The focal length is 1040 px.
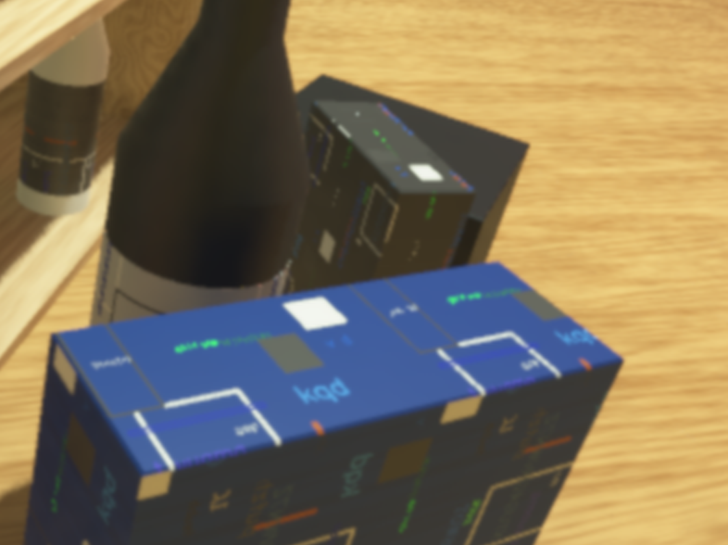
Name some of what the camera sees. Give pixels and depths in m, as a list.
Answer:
- box (285,526): 0.275 m
- bottle (64,124): 0.632 m

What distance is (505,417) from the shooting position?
1.014 feet

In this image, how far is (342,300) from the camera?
1.037 feet

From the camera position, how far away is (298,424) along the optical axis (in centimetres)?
26.0

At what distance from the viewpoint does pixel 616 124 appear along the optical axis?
1126 millimetres

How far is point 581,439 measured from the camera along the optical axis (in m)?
0.344

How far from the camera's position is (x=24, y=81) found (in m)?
0.816
